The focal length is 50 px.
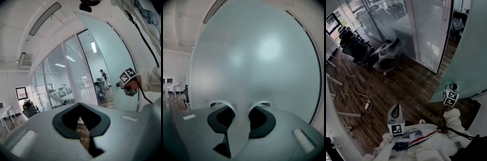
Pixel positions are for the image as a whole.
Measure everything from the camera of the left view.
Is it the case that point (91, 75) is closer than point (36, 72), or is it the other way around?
point (91, 75)

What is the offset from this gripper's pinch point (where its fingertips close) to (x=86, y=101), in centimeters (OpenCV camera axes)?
(12.6, 36.7, 79.6)

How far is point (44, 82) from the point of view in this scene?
55.27 inches

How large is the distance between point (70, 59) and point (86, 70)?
1.447 ft

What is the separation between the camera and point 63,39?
97.3 centimetres

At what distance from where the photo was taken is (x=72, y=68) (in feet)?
3.161

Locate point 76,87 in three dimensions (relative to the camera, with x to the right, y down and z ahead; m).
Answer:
(-0.079, 0.139, 0.960)

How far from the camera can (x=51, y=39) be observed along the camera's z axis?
1111 mm

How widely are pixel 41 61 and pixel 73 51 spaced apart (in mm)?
1359

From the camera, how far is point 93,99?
86.0 cm

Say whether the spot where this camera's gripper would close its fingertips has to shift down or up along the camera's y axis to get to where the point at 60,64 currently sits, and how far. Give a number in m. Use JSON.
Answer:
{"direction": "up", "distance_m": 0.451}

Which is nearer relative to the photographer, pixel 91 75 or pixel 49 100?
pixel 91 75

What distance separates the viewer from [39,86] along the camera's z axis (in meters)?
1.627

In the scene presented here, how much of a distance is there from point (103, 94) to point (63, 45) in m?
2.183

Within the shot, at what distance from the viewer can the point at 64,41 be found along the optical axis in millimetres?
973

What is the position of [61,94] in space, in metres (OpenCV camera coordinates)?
(-0.487, 0.365, 1.142)

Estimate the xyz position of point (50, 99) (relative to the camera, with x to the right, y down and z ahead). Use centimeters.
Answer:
(-100.4, 64.0, 136.7)

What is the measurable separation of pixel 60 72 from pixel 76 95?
2.207 ft

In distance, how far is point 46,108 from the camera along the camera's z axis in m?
1.591

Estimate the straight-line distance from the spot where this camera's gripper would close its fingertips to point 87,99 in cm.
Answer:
86.3

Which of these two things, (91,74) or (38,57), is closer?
(91,74)

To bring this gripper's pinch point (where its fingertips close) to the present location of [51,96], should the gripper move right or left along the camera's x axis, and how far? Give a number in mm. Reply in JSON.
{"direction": "left", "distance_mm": 891}

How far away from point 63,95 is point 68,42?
4.322ft

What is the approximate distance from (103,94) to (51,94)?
191.2 centimetres

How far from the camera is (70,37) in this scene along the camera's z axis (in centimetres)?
91.4
